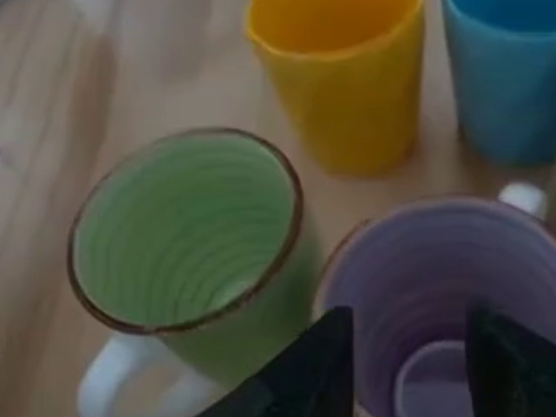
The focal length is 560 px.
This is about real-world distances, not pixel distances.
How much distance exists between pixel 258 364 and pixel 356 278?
0.06 m

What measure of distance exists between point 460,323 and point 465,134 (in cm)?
12.7

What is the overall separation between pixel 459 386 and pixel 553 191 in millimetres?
124

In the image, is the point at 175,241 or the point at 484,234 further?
the point at 175,241

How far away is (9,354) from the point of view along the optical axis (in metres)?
0.32

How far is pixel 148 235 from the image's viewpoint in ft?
0.78

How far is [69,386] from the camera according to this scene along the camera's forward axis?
0.30 metres

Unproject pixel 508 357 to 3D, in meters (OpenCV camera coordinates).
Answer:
(0.034, 0.022, 0.077)

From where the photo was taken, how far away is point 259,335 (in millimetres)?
199

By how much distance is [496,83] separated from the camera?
0.26 m

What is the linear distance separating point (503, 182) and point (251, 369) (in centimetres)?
17.6

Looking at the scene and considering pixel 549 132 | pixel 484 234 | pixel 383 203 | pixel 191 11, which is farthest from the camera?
pixel 191 11

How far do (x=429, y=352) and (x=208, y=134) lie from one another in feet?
0.45

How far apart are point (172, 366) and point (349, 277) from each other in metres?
0.07

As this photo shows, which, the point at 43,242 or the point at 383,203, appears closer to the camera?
the point at 383,203

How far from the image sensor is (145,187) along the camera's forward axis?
231 mm

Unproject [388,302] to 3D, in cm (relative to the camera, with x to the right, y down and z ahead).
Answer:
(4.3, 3.7, 21.2)

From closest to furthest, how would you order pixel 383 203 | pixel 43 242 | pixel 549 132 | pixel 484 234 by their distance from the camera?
pixel 484 234 < pixel 549 132 < pixel 383 203 < pixel 43 242

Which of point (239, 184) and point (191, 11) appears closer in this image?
point (239, 184)

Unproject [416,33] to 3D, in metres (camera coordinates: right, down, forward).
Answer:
(0.065, -0.082, 0.257)

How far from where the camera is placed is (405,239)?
191 millimetres

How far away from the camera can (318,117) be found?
0.29 metres

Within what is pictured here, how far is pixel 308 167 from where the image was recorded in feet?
1.13
